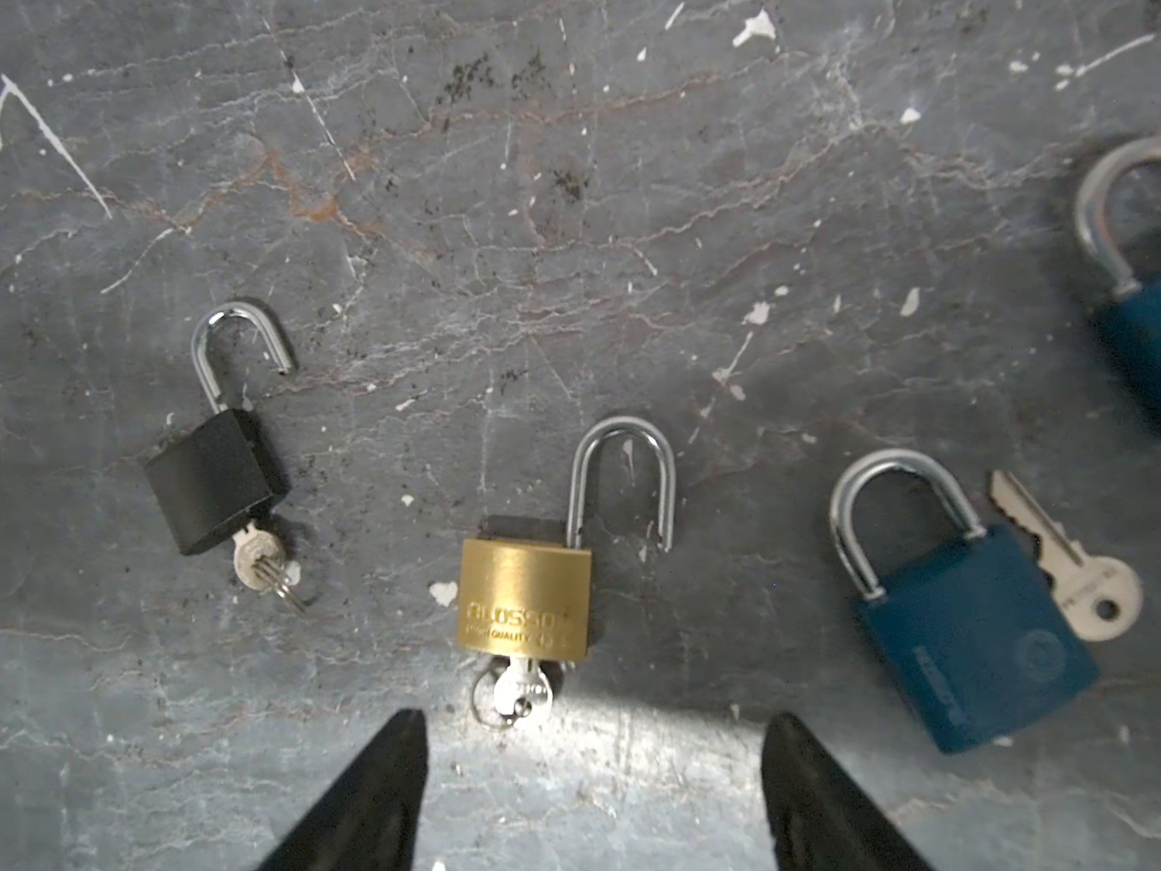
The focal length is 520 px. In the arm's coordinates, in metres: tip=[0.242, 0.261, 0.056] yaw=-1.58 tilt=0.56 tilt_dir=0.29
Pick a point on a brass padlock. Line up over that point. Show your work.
Brass padlock: pixel (526, 598)
Where the gripper would land: (621, 651)
Gap right in the image ~ -0.023 m
Gap up in the image ~ 0.015 m
Image right, in the arm's axes = (cos(yaw), sin(yaw)) = (cos(-1.58), sin(-1.58)) = (-0.009, -1.000)
Image up, in the arm's axes = (-sin(yaw), cos(yaw)) = (1.000, -0.009)
Move = gap right * image right + gap up * image up = -0.023 * (-0.009, -1.000) + 0.015 * (1.000, -0.009) = (0.015, 0.023) m
Goal = tip + move = (0.242, 0.261) + (0.015, 0.023) = (0.257, 0.284) m
Distance to move = sqrt(0.015**2 + 0.023**2) = 0.027 m
Lined up before the move (within 0.02 m)? 0.027 >= 0.02, so no
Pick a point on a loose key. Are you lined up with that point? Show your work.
Loose key: pixel (1076, 568)
Where the gripper would land: (621, 651)
Gap right in the image ~ 0.109 m
Gap up in the image ~ 0.023 m
Image right, in the arm's axes = (cos(yaw), sin(yaw)) = (cos(-1.58), sin(-1.58)) = (-0.009, -1.000)
Image up, in the arm's axes = (-sin(yaw), cos(yaw)) = (1.000, -0.009)
Move = gap right * image right + gap up * image up = 0.109 * (-0.009, -1.000) + 0.023 * (1.000, -0.009) = (0.022, -0.109) m
Goal = tip + move = (0.242, 0.261) + (0.022, -0.109) = (0.264, 0.152) m
Distance to move = sqrt(0.022**2 + (-0.109)**2) = 0.111 m
Lined up (within 0.02 m)? 0.111 >= 0.02, so no
